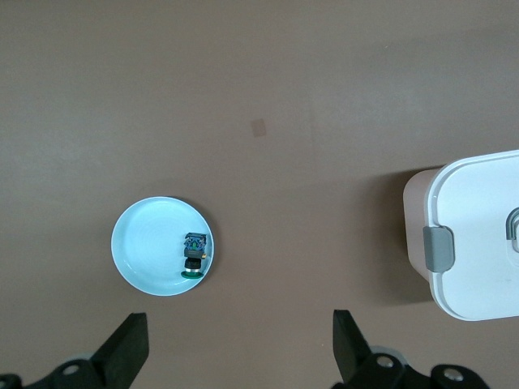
(1) Grasp planning: width of the blue plate?
Solution: About 18.7 cm.
(2) Where along the depth axis is the box, counting from the camera?
Solution: About 42.1 cm.
(3) What's the distance from my viewpoint to the blue plate?
Solution: About 58.0 cm.
